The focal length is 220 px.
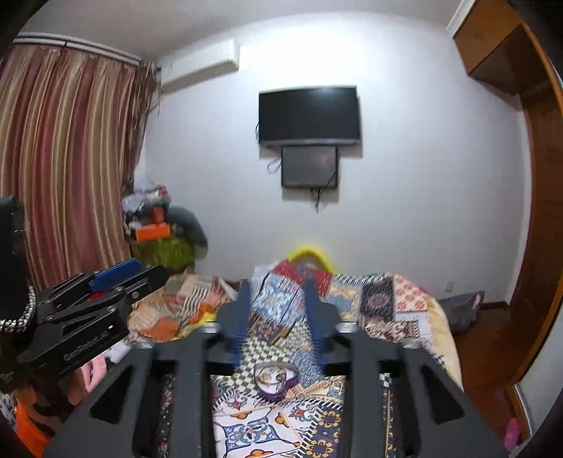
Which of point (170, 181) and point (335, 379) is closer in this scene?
point (335, 379)

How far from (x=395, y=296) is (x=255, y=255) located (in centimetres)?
120.3

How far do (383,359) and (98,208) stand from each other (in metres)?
2.021

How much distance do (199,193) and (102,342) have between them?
1.856 meters

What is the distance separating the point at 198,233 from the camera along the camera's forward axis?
68.80 inches

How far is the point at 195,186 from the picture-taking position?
180.1cm

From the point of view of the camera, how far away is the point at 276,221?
64.67 inches

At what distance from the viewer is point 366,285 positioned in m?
0.857

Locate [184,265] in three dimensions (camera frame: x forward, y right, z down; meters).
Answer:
(1.768, -0.785, 0.278)

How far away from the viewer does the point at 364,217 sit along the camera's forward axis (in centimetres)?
143.6

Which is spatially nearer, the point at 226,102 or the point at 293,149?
the point at 293,149

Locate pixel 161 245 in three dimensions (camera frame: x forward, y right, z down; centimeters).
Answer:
(150.3, -86.0, 9.1)

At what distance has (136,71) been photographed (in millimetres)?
1408

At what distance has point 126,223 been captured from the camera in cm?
155.8

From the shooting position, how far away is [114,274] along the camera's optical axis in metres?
0.154

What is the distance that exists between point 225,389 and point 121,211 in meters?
1.794

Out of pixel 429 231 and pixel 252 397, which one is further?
pixel 429 231

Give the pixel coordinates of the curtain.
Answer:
(63,158)
